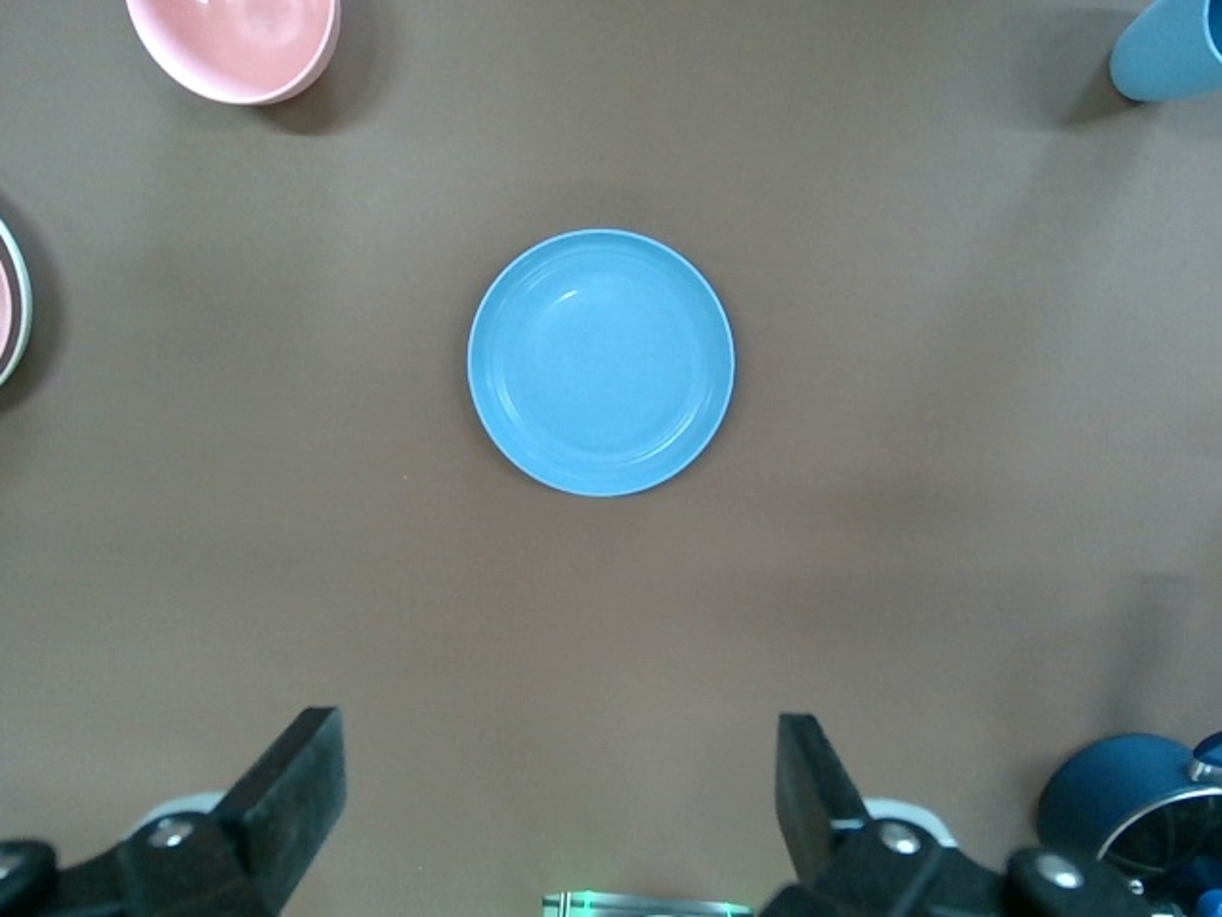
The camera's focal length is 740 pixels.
To fit around the blue dish, the fingers should spread 202mm.
Looking through the camera, the blue dish is about 567mm away.
